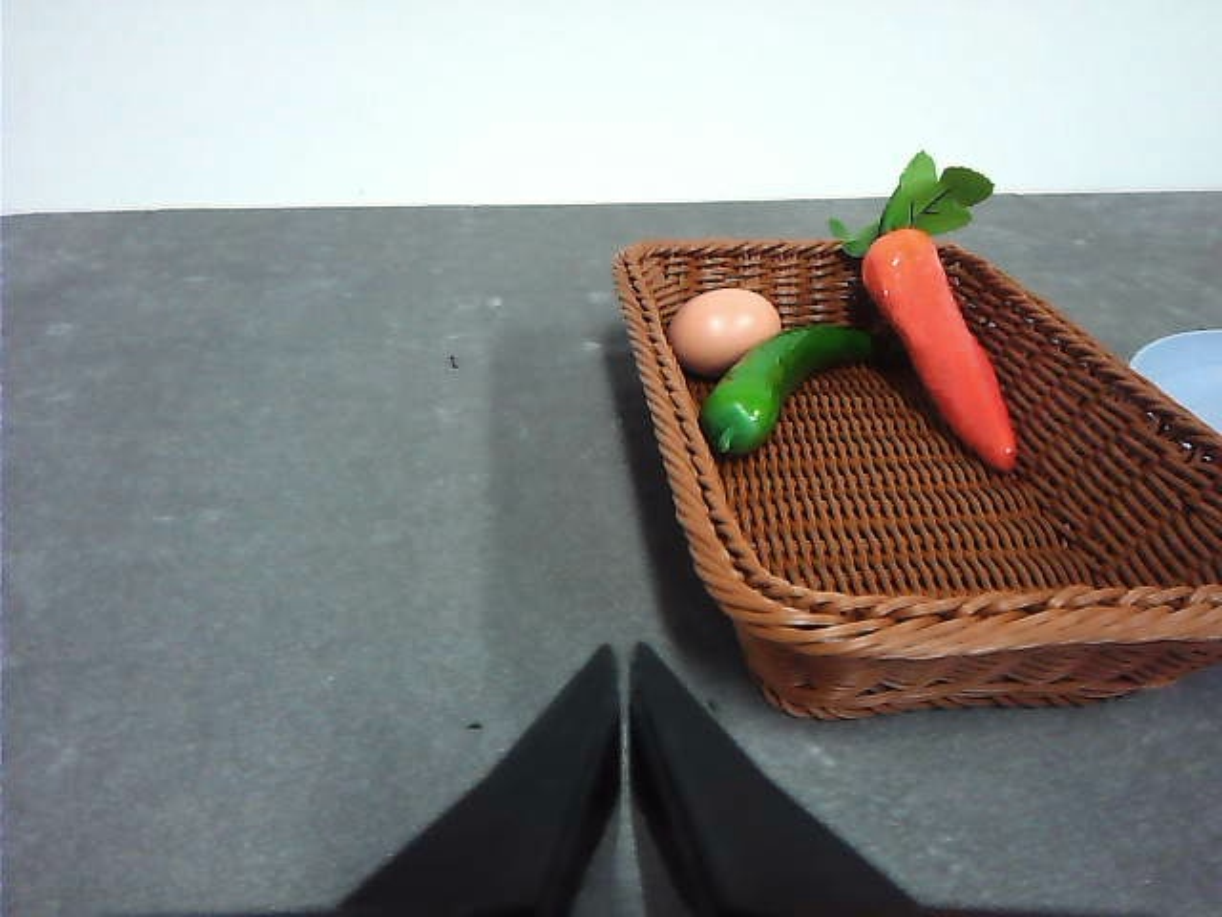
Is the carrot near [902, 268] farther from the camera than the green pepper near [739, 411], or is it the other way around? the carrot
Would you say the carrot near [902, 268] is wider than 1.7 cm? yes
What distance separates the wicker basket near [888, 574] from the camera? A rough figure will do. 32 cm
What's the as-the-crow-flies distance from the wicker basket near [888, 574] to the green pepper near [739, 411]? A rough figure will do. 9 cm
